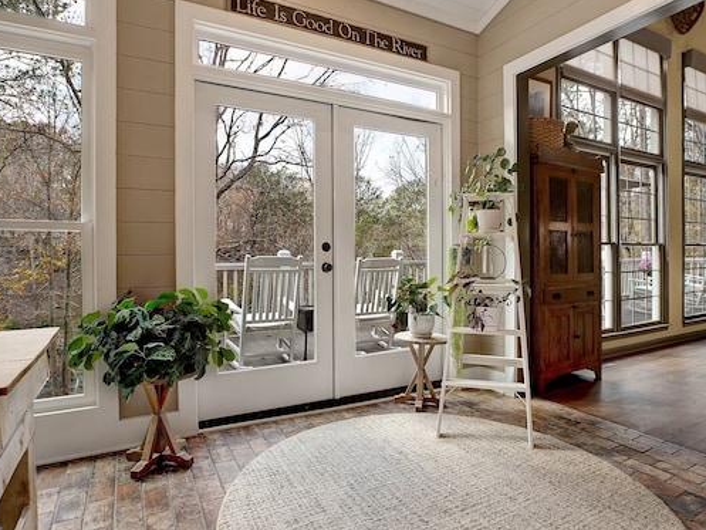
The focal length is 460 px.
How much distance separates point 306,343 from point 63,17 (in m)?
2.38

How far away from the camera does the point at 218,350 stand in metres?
2.59

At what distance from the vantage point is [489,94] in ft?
12.2

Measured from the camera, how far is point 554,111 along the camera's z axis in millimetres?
4372

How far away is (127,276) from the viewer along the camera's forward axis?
263cm

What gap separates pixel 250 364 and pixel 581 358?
2688 mm

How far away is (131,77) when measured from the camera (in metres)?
2.61

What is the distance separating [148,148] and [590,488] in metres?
2.89

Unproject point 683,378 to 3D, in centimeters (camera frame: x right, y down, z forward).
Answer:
(292, 100, 401)

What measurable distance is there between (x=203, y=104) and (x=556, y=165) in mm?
2657

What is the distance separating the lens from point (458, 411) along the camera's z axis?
10.5 feet

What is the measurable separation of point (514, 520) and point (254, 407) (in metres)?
1.77

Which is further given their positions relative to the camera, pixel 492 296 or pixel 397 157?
pixel 397 157

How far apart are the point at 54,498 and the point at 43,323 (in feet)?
2.93

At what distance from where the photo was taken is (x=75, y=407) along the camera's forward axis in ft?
8.46

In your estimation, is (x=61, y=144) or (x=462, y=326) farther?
(x=462, y=326)

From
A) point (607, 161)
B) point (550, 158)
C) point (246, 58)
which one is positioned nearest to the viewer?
point (246, 58)

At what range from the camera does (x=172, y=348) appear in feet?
7.52

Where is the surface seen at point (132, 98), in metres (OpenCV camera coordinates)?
(-1.24, -0.94, 2.62)

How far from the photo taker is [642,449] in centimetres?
259

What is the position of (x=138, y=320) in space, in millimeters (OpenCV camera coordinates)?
(-1069, 275, 2344)

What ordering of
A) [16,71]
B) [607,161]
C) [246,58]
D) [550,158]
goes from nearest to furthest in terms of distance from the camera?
[16,71] → [246,58] → [550,158] → [607,161]
